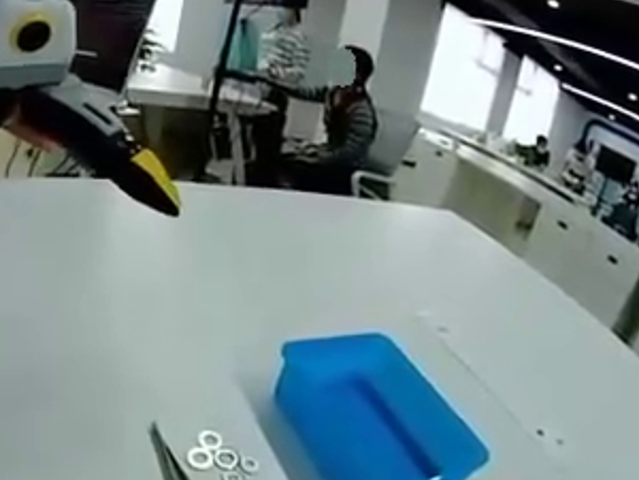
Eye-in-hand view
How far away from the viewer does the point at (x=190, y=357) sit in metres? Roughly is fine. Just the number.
0.4
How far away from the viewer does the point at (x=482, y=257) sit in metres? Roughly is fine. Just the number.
1.0
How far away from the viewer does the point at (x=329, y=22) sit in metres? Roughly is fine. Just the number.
4.7
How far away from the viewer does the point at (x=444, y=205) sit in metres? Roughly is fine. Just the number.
3.3
